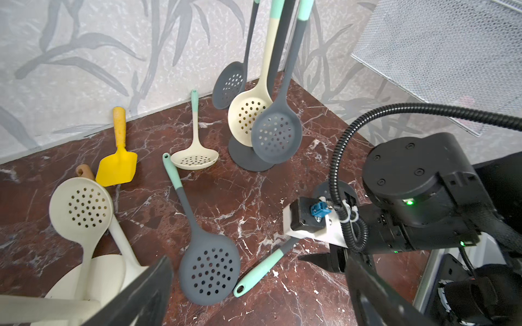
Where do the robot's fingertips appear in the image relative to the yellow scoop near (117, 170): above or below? below
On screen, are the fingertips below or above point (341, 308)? above
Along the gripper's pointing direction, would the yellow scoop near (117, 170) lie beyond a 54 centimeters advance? no
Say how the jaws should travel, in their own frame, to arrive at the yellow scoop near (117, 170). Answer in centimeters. 29.3 centimeters to the left; 9.6 centimeters down; 26.5 centimeters forward
